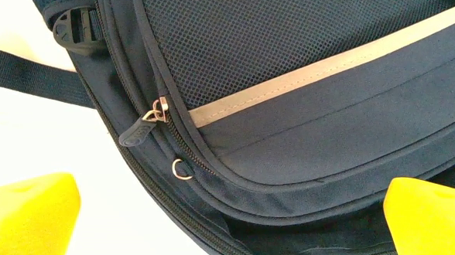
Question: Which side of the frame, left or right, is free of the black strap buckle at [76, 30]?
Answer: Right

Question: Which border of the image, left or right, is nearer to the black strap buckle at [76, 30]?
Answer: Left

